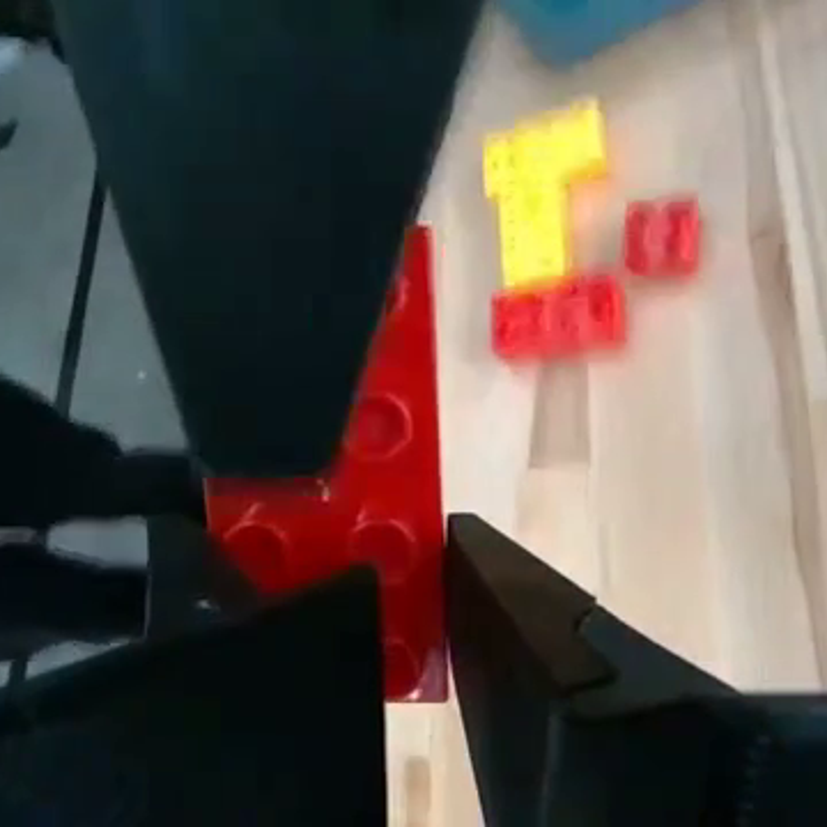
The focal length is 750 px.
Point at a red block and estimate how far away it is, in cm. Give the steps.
Position in the image: (563, 320)
Endpoints: (492, 328), (624, 309)
Span in pixels = √((624 − 492)² + (328 − 309)²) = 133 px
Physical span ≈ 6.4 cm
Distance = focal length × physical span / span in pixels = 750 × 6.4 / 133 = 36.1 cm
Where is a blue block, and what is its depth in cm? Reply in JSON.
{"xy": [568, 42], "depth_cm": 40.7}
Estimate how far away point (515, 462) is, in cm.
37.9
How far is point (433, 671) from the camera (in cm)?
10.1
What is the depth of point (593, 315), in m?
0.36
